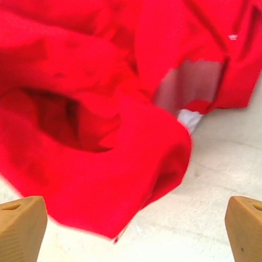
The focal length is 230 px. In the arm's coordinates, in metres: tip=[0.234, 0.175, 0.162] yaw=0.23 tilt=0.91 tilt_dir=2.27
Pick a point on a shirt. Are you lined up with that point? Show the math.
Shirt: at (94, 101)
Where the gripper would land if lowered vertically: (219, 202)
Error right in the image ≈ -0.089 m
Error up in the image ≈ 0.093 m
Image right, in the arm's axes = (cos(yaw), sin(yaw)) = (cos(0.23), sin(0.23)) = (0.974, 0.228)
Image up, in the arm's axes = (-sin(yaw), cos(yaw)) = (-0.228, 0.974)
Move = error right * image right + error up * image up = -0.089 * (0.974, 0.228) + 0.093 * (-0.228, 0.974) = (-0.108, 0.070) m
Target = tip + move = (0.234, 0.175) + (-0.108, 0.070) = (0.126, 0.245) m
Distance to move = sqrt((-0.108)^2 + 0.070^2) = 0.129 m
Lined up (within 0.02 m)? 0.129 >= 0.02, so no
